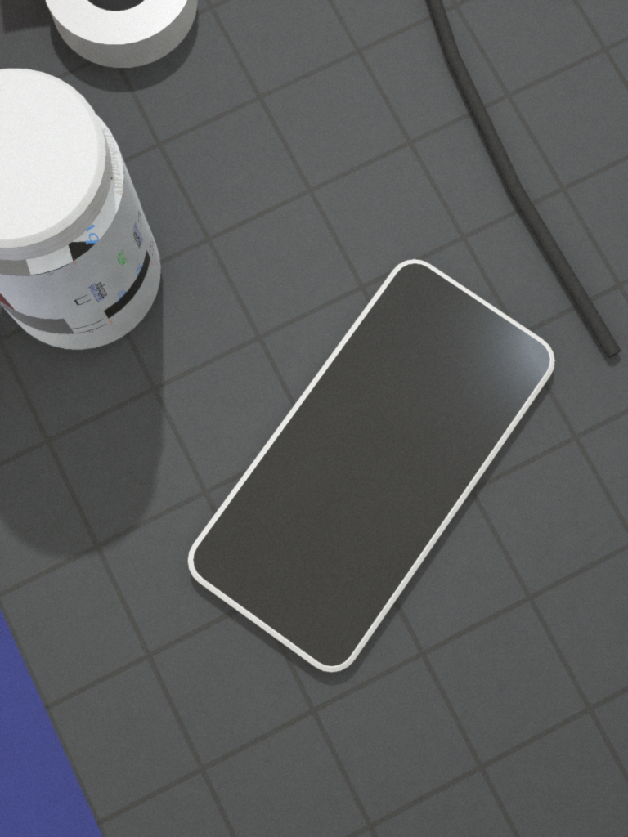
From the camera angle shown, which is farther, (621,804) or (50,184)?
(621,804)

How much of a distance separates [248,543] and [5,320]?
13.1 centimetres

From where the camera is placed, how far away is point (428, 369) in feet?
1.468

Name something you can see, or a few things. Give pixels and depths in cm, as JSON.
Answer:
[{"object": "phone", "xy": [371, 465], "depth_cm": 44.0}]

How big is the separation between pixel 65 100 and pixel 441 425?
7.11 inches

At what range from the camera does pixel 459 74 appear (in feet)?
1.558

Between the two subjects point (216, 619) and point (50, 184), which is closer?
point (50, 184)

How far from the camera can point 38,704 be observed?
1244 mm

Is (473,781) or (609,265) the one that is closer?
(473,781)

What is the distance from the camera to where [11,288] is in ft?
1.242

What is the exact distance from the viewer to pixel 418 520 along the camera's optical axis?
1.430 ft

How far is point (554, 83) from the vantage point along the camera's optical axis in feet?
1.573

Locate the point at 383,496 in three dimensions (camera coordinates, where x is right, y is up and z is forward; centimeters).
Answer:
(2.6, -2.9, 43.8)

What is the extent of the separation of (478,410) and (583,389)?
0.144 ft

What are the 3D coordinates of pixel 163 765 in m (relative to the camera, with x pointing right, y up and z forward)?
(-0.055, -0.126, 0.427)

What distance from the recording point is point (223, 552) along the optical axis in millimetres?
434

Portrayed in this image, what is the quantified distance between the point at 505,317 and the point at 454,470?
0.063m

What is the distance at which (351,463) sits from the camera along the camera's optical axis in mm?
440
